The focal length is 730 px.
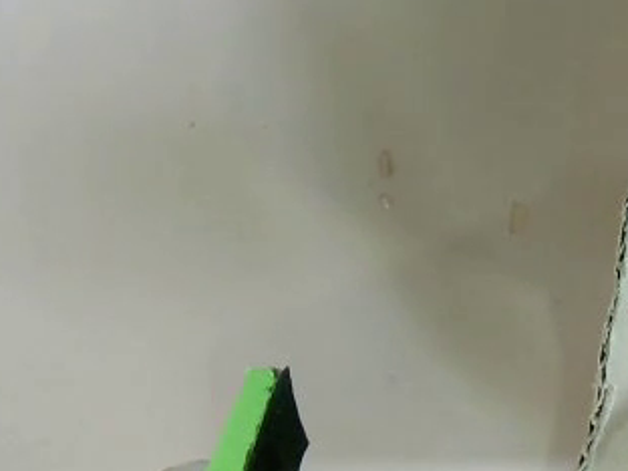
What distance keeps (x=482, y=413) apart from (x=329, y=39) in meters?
0.170

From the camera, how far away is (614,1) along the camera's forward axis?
250 millimetres

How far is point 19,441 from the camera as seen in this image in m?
0.303

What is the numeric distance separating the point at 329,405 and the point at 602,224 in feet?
0.444

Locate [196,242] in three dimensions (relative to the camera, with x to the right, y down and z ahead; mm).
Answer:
(-45, 3, 276)

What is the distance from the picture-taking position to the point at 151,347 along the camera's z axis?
0.289 meters

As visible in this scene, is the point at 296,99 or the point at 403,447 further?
the point at 403,447

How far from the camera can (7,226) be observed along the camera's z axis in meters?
0.271

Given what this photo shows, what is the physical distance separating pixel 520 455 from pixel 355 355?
0.311ft

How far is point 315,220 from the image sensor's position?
274 millimetres

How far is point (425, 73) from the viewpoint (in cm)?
25.7

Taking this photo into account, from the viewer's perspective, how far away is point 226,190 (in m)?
0.269

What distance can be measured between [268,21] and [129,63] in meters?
0.052

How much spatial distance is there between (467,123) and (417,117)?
0.019m

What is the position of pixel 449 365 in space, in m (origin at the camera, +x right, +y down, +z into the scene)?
(0.055, 0.054, 0.297)

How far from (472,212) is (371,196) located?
0.130 ft

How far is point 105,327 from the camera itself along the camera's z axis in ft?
0.938

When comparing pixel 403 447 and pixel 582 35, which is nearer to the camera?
pixel 582 35

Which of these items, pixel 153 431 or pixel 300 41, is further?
pixel 153 431

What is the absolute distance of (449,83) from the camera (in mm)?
259

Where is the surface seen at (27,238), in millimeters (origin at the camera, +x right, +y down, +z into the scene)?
(-113, 3, 273)
